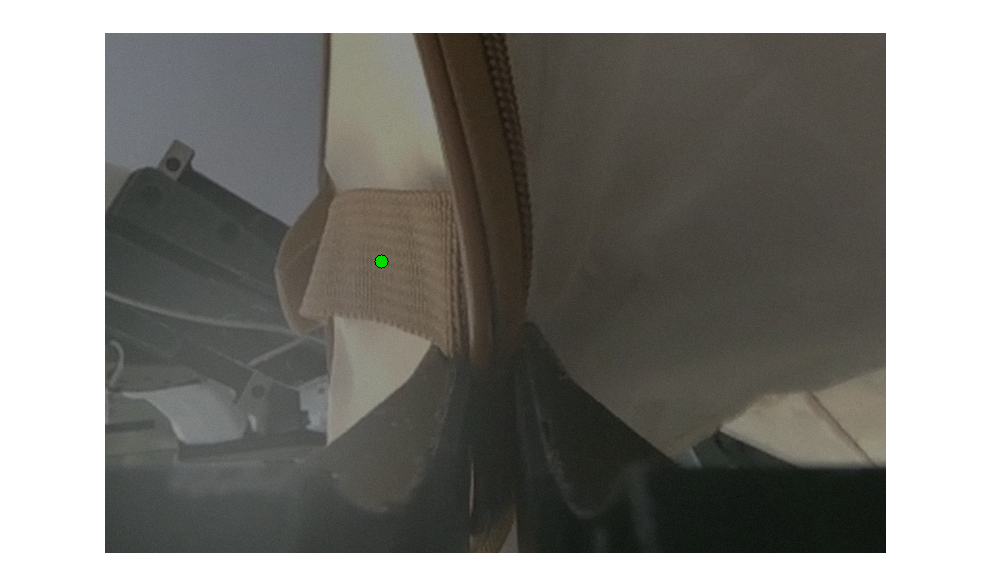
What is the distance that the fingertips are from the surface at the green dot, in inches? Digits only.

1.0

